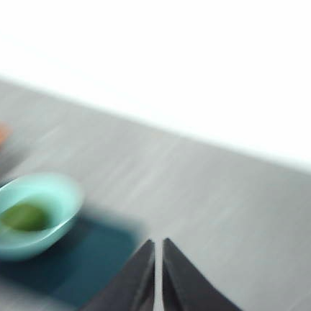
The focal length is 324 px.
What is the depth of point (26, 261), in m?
0.438
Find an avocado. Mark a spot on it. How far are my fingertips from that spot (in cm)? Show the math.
Where the fingertips would meet: at (159, 249), depth ≈ 12.3 cm
Avocado: at (25, 216), depth ≈ 43.4 cm
Ahead = object depth − fingertip depth = 43.4 − 12.3 = 31.1 cm
Right of the fingertips ≈ -17.6 cm
Down from the fingertips ≈ 3.1 cm
Total distance = √(ahead² + right² + down²) = √(31.1² + (-17.6)² + 3.1²) = 35.9 cm
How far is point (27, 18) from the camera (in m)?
0.799
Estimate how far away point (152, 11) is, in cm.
68.5
